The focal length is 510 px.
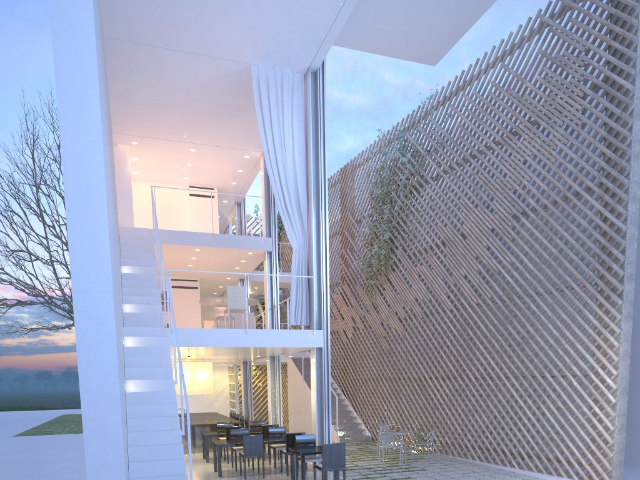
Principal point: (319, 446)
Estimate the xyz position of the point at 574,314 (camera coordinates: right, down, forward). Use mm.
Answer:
(2194, -1143, 4430)

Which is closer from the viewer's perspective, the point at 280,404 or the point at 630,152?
the point at 630,152

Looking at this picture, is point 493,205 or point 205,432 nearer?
point 493,205

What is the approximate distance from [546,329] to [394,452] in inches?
91.2

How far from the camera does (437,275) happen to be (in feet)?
19.7

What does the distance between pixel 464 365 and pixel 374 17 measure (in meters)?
3.26

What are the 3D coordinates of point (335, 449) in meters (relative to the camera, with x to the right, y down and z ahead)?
(0.13, 0.02, 4.04)

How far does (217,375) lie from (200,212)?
3.42 metres

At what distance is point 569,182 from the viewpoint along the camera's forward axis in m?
4.38

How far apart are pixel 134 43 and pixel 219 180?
3.02 metres

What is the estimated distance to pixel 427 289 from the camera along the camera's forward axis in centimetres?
623

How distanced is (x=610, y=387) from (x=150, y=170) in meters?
6.25

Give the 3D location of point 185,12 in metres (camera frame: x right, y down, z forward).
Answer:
(-1.04, -3.34, 3.95)

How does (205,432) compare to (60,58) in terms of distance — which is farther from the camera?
(205,432)

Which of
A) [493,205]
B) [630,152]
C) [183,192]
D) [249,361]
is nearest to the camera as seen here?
[630,152]

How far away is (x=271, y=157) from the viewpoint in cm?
475

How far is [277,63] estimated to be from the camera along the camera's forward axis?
15.1 feet

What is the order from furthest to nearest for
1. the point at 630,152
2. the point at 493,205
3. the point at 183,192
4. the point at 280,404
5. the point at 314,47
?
the point at 183,192 → the point at 280,404 → the point at 493,205 → the point at 314,47 → the point at 630,152

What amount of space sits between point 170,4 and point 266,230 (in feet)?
9.26

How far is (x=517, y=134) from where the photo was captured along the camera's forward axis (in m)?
5.02

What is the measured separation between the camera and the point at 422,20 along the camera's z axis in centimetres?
441

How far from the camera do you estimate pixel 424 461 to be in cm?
565

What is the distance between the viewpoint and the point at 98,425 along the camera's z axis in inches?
106
